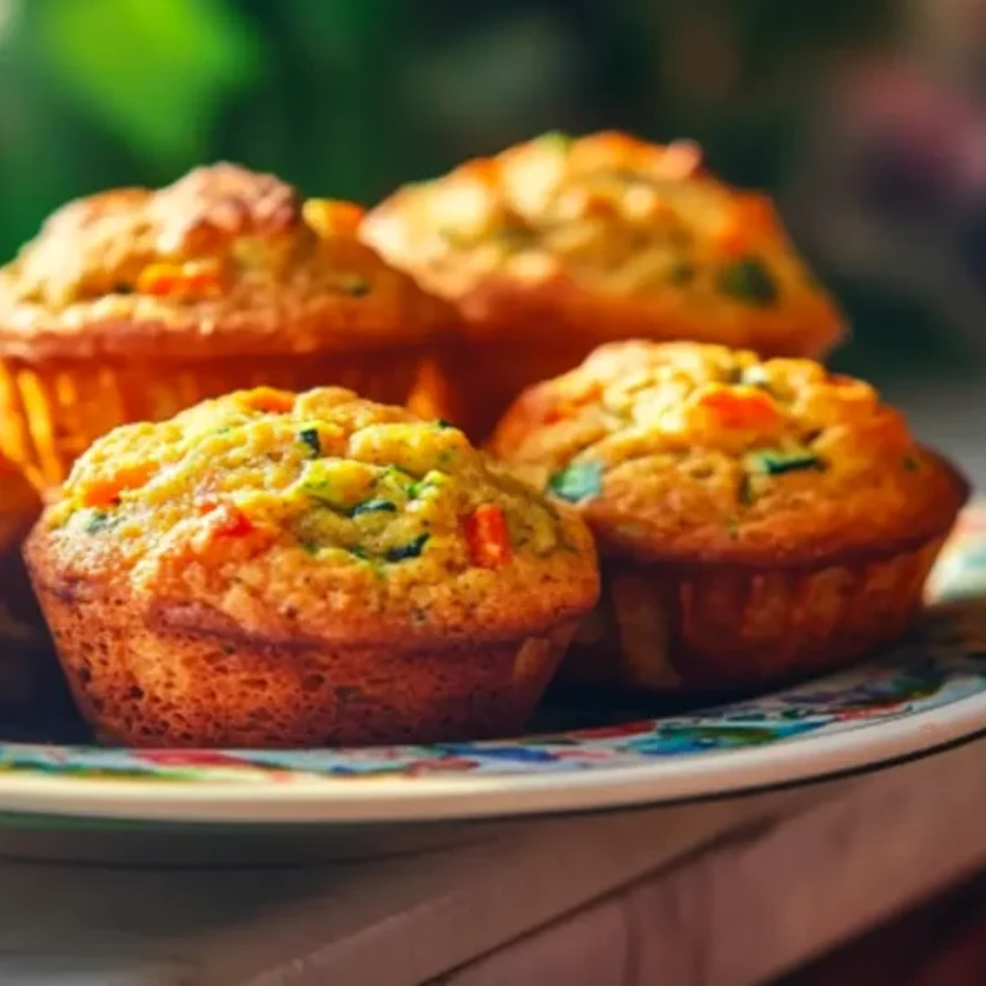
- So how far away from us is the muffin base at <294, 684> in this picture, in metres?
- The muffin base at <294, 684> is at a depth of 0.420 metres.
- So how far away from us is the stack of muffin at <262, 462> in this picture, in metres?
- The stack of muffin at <262, 462> is at a depth of 0.437 metres.
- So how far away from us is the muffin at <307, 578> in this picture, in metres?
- The muffin at <307, 578> is at a depth of 0.419 metres.
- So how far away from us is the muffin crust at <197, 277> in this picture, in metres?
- The muffin crust at <197, 277> is at a depth of 0.486 metres.
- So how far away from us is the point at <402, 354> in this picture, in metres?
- The point at <402, 354> is at a depth of 0.493 metres.
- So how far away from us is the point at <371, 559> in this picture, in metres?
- The point at <371, 559> is at a depth of 0.424 metres.
